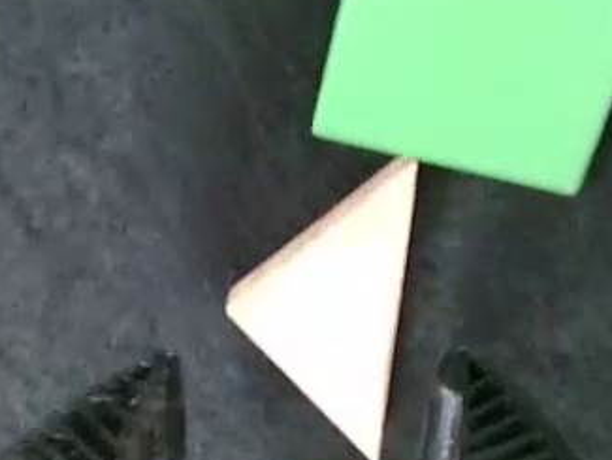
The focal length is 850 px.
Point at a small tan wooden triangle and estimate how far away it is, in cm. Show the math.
Location: (317, 306)
Edges: (232, 288), (398, 311)
Span in the image = √((398 − 232)² + (311 − 288)²) = 168 px
True span ≈ 2.4 cm
Distance = focal length × true span ÷ span in the image = 850 × 2.4 ÷ 168 = 12.1 cm
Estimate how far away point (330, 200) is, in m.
0.12
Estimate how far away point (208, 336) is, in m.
0.13
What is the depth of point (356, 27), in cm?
10.5
